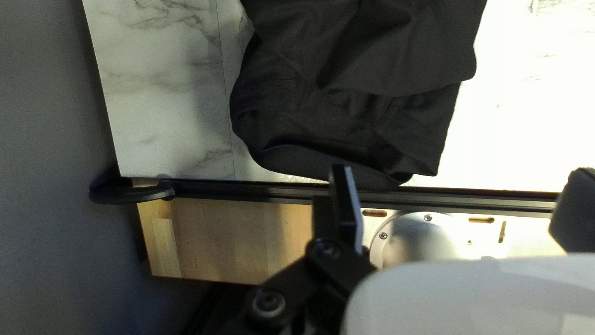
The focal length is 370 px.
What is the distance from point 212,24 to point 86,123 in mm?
200

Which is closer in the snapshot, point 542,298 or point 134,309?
point 542,298

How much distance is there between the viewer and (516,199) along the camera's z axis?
388 millimetres

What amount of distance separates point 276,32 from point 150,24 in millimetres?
158

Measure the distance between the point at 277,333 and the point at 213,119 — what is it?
1.206ft

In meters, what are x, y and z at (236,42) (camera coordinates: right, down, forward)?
(-0.064, -0.132, 0.395)

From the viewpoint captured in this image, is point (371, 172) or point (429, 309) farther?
point (371, 172)

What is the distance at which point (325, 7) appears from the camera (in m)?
0.333

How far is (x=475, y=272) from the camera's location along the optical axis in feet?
0.241

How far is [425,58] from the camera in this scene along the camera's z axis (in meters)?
0.329

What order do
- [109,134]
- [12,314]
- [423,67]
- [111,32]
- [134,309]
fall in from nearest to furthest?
1. [423,67]
2. [12,314]
3. [111,32]
4. [109,134]
5. [134,309]

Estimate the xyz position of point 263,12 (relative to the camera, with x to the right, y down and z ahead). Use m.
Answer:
(-0.031, -0.141, 0.340)

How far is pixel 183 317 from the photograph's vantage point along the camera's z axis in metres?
0.720

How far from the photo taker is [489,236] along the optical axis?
41.3 cm

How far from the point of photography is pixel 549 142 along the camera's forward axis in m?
0.369

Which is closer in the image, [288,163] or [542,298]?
[542,298]

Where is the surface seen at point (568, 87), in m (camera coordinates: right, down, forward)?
(0.257, -0.076, 0.350)

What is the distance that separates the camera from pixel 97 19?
415mm

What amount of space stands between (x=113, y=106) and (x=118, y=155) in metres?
0.064

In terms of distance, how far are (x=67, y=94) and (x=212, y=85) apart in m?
0.169

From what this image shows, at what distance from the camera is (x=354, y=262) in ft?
0.315

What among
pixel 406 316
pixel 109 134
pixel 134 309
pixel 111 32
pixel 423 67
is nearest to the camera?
pixel 406 316

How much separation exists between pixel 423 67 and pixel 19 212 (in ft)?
1.379
